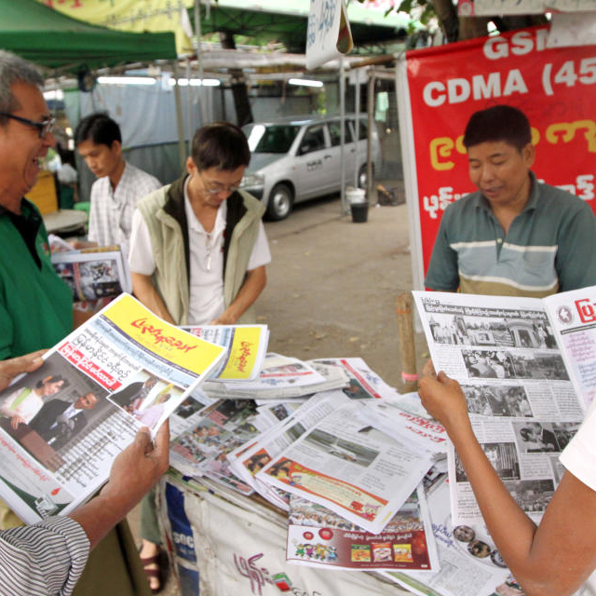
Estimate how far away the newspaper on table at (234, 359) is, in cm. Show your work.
Edge pixels: (181, 328), (267, 326)
Physical span ≈ 26.8 cm
Span in the image = sqrt((267 - 181)^2 + (328 - 326)^2) = 86 px
Focal length ≈ 530 px
Distance from the camera = focal length * physical span / span in the image = 530 * 26.8 / 86 = 165.2 cm
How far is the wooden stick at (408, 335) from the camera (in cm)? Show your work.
Edge pixels: (403, 293), (412, 391)
Physical span ≈ 29.1 cm
Span in the image = sqrt((412 - 403)^2 + (391 - 293)^2) = 98 px
Distance from the camera = focal length * physical span / span in the image = 530 * 29.1 / 98 = 157.4 cm
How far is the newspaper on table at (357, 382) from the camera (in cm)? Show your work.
Edge pixels: (311, 361), (397, 394)
Physical span ≈ 30.2 cm
Span in the image = sqrt((397 - 311)^2 + (394 - 361)^2) = 92 px
Distance from the camera = focal length * physical span / span in the image = 530 * 30.2 / 92 = 174.0 cm
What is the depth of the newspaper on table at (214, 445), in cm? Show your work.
Edge pixels: (238, 399), (238, 492)
Physical span ≈ 26.1 cm
Span in the image = 492 - 399 = 93 px
Distance from the camera = focal length * physical span / span in the image = 530 * 26.1 / 93 = 148.7 cm
